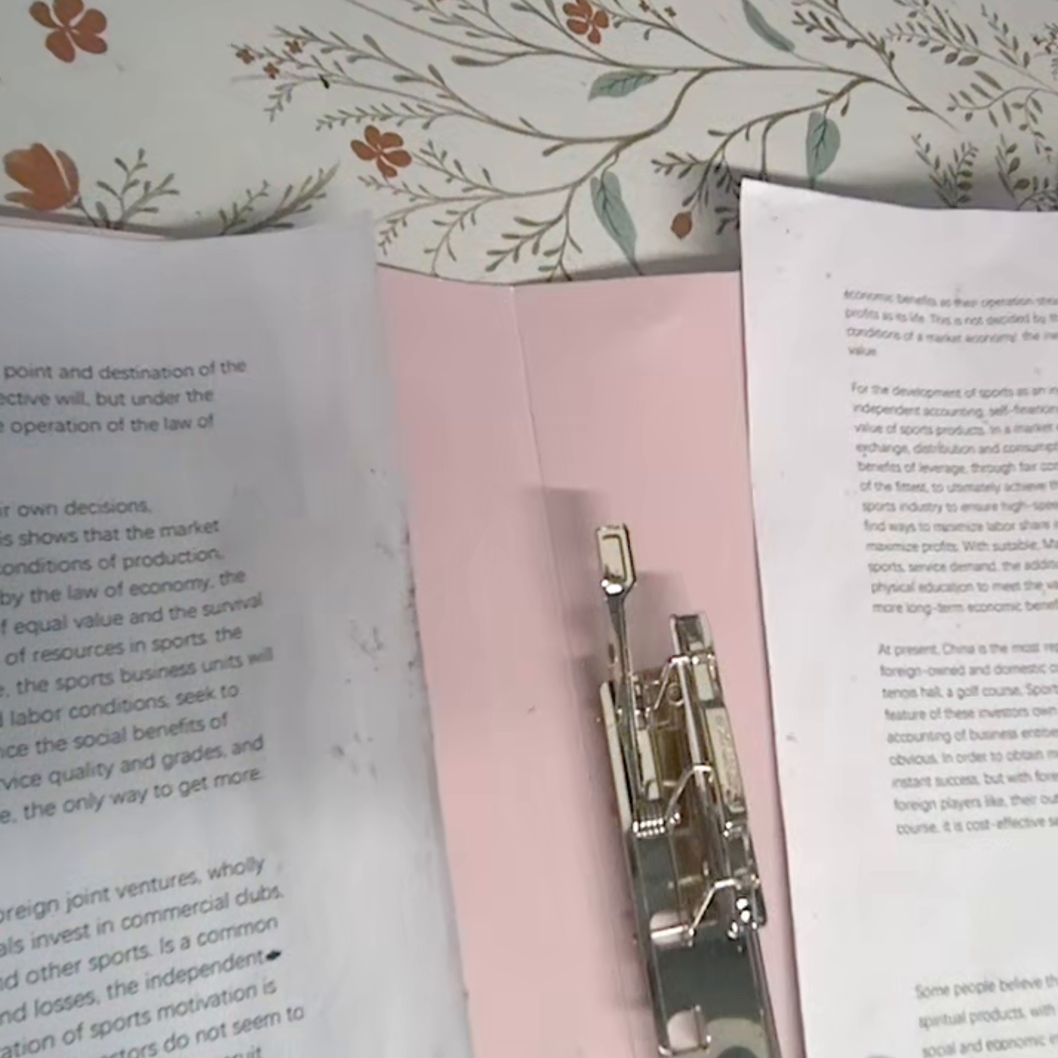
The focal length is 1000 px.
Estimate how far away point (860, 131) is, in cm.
36.0
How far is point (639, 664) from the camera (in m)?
0.253
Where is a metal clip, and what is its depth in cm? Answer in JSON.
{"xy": [669, 723], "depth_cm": 24.7}
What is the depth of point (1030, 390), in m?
0.310
